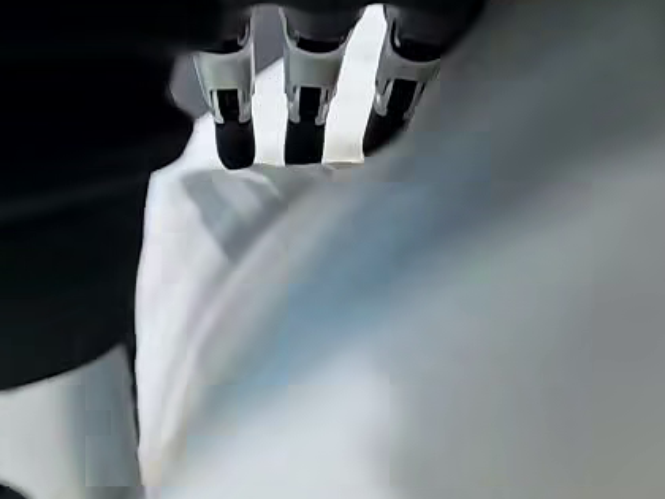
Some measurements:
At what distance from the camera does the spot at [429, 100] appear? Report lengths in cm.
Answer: 12.2 cm.
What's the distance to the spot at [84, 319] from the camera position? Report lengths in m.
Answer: 0.064 m.
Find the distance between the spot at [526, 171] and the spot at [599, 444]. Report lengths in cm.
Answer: 5.2 cm.
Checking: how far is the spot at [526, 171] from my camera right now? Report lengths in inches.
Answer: 4.0 in.
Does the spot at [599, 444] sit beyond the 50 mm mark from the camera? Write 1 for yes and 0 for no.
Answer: 1
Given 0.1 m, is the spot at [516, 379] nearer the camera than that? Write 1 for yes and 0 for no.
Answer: 1
